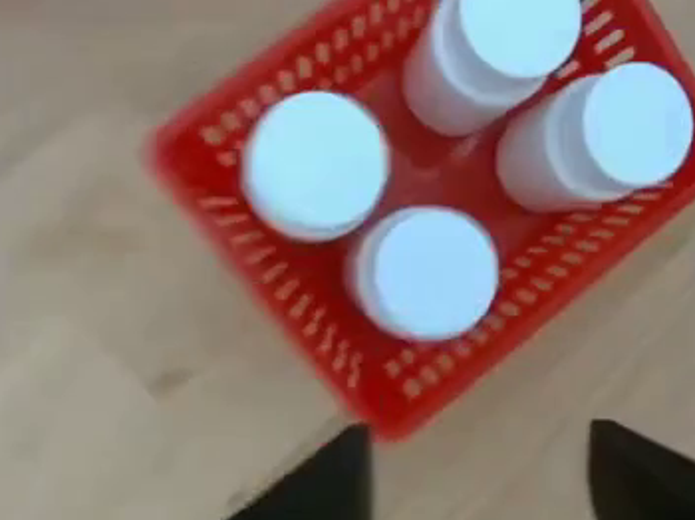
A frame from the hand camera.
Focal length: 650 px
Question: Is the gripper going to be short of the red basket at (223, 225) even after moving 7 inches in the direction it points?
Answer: No

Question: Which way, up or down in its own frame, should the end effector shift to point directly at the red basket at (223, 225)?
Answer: Up

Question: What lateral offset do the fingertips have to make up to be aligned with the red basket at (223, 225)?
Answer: Left: 6.6 centimeters

